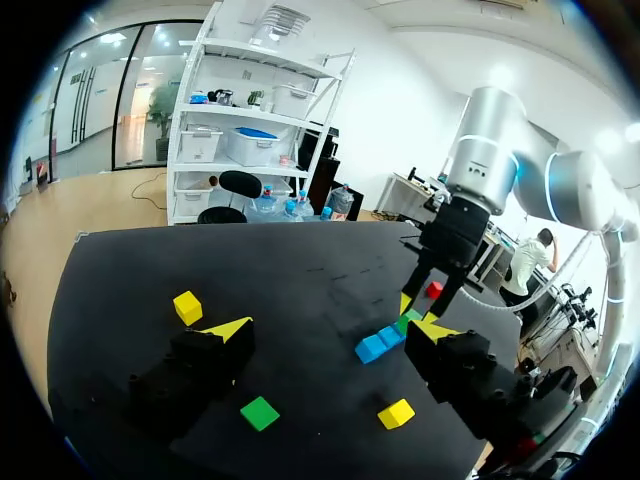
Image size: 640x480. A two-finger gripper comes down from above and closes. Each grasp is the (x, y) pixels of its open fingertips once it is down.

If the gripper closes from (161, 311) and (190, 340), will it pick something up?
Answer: No

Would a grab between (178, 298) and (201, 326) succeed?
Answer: Yes

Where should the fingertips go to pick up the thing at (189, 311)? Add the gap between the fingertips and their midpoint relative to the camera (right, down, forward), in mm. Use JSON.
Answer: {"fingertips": [[172, 301], [195, 331]], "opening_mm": 62, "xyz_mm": [-201, 98, 224]}

